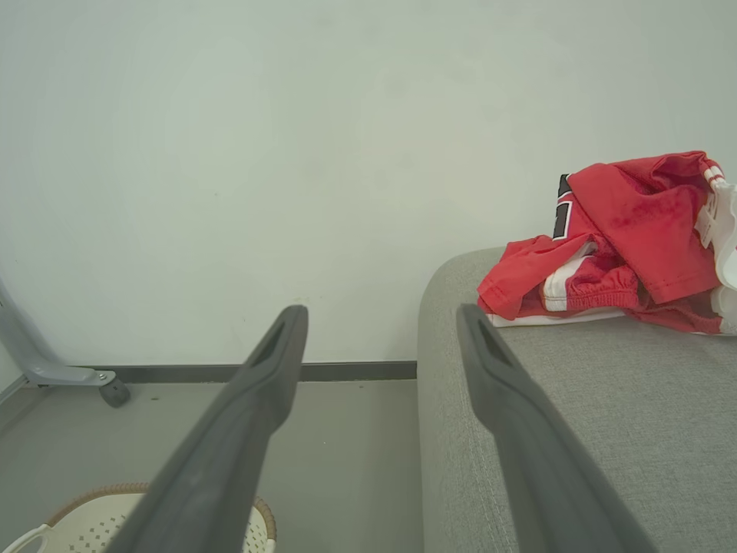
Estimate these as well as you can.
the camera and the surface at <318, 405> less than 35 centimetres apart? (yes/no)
no
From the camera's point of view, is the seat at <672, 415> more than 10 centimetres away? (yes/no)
yes
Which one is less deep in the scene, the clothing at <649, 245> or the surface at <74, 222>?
clothing at <649, 245>
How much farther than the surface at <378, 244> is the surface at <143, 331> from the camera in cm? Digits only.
14.8
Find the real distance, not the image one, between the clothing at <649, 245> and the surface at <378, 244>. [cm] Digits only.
43.1
